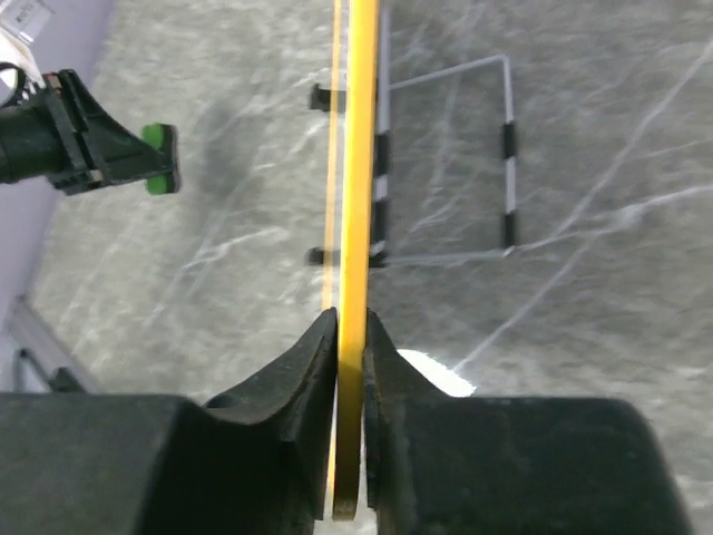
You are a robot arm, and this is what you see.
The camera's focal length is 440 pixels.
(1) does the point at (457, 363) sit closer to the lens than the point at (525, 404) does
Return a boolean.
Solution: False
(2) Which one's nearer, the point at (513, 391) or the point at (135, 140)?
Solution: point at (513, 391)
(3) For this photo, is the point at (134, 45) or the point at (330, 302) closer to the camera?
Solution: point at (330, 302)
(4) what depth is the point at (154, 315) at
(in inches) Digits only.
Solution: 21.1
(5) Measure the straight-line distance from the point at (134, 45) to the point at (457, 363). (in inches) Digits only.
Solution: 24.1
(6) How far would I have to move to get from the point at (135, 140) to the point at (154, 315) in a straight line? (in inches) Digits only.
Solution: 8.7
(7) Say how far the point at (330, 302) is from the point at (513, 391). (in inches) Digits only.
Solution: 6.8
